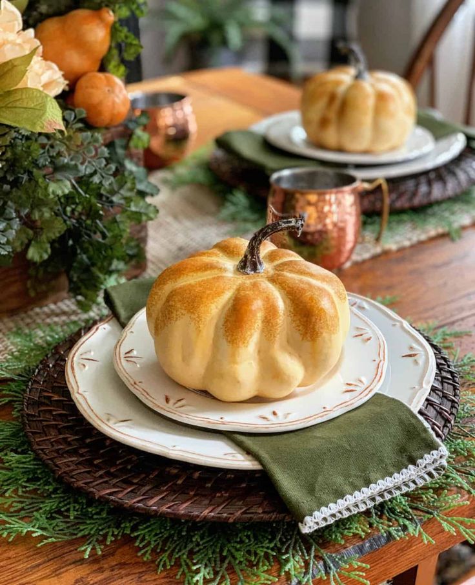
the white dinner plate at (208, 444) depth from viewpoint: 0.891m.
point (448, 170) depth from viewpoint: 1.483m.
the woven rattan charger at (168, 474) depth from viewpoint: 0.894m.
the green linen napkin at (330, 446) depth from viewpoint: 0.887m.
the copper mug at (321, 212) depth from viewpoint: 1.236m.
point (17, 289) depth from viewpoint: 1.196m.
